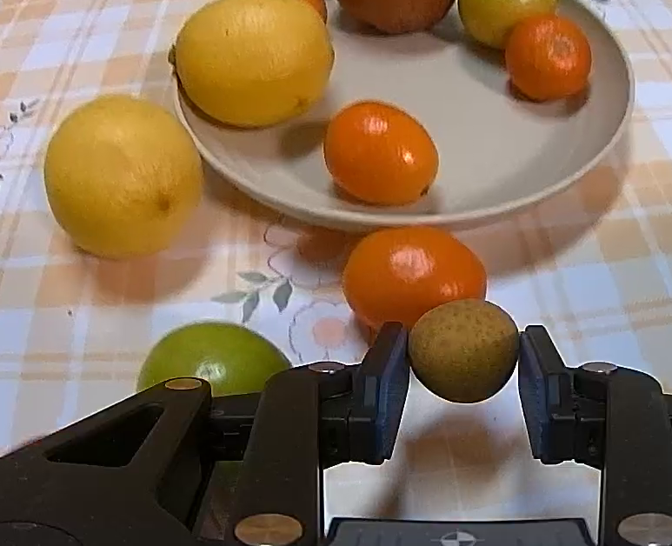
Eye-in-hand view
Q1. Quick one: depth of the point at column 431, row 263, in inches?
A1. Its depth is about 7 in.

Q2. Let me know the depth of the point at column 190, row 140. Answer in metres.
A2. That's 0.22 m.

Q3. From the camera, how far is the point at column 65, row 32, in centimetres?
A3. It's about 34 cm away.

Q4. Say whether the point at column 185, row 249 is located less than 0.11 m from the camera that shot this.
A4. no

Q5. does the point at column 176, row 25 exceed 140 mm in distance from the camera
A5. yes

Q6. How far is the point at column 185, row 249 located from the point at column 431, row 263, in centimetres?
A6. approx 10 cm

